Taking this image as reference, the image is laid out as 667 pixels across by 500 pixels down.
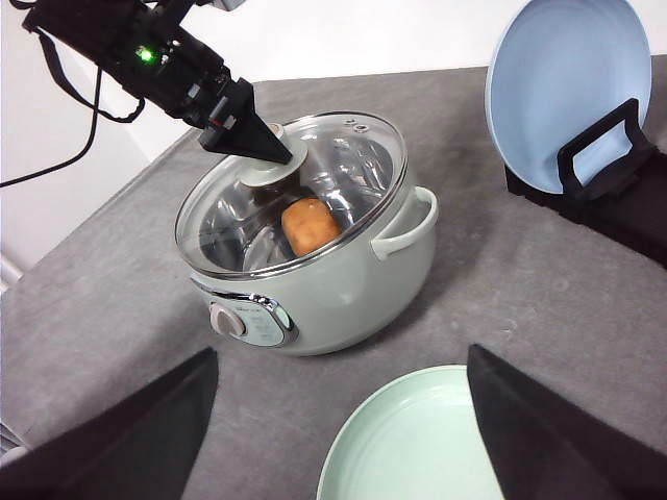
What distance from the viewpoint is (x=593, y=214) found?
461mm

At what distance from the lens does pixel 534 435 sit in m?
0.090

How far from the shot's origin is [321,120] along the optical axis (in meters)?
0.518

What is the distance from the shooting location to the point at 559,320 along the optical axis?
414mm

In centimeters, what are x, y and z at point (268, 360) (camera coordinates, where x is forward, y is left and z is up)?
(49.1, 7.7, -11.7)

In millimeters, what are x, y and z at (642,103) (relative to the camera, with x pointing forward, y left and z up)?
(490, -310, 150)

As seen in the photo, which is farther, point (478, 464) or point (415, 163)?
point (415, 163)

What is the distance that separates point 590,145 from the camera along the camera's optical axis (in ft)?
1.613

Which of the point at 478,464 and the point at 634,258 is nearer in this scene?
the point at 478,464

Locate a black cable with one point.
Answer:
(96, 108)

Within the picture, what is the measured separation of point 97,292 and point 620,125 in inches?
27.63

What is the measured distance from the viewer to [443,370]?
389mm

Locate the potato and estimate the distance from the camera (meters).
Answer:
(311, 223), 0.469 meters

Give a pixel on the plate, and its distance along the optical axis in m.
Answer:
(417, 449), 0.370 m

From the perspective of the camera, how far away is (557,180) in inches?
18.98

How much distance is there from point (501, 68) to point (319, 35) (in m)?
0.561

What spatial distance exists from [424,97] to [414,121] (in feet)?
0.226

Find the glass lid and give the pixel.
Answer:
(349, 168)

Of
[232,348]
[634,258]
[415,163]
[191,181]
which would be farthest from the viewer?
[191,181]

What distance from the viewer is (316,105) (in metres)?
0.886

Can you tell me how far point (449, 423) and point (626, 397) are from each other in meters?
0.132
